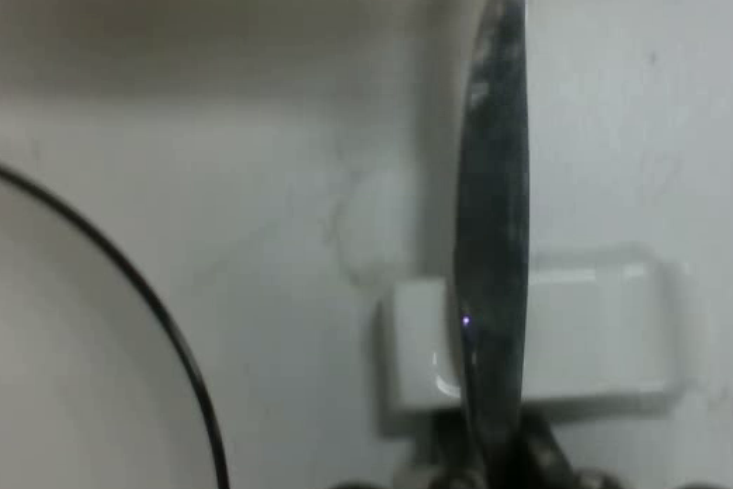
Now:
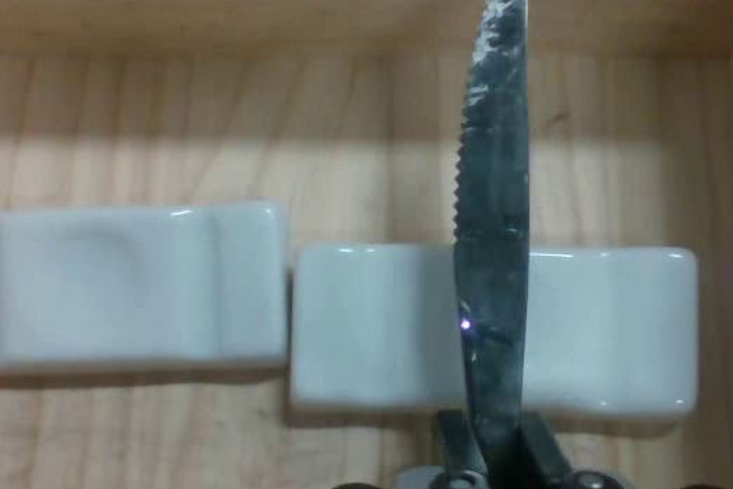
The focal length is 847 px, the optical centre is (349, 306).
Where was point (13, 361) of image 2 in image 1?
out of view
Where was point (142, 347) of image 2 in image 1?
out of view
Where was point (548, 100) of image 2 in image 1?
out of view
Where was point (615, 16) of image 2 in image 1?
out of view
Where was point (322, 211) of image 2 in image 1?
out of view
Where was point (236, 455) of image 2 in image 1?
out of view
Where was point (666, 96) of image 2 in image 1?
out of view
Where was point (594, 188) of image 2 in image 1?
out of view
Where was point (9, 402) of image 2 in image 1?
out of view
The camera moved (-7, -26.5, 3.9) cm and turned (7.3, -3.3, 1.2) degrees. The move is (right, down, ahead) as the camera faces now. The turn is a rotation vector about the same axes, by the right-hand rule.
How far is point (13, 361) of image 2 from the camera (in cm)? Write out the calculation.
Match in image 1: out of view, so can't triangulate
Estimated depth ≈ 22.4 cm
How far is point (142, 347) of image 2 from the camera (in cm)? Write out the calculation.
Match in image 1: out of view, so can't triangulate
Estimated depth ≈ 22.2 cm
